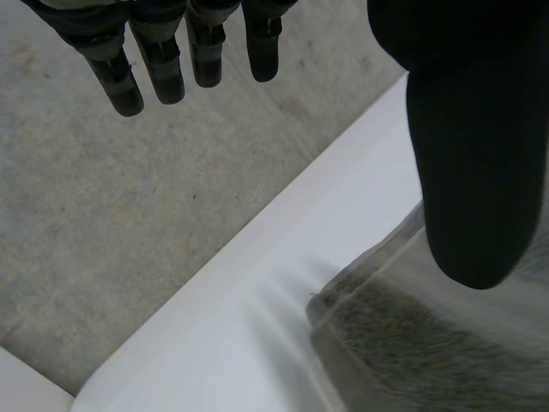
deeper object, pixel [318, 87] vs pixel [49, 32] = Pixel [318, 87]
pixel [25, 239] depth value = 50.0 cm
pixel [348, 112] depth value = 65.8 cm
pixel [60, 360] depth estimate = 53.3 cm
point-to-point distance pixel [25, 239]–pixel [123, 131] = 21.7 cm
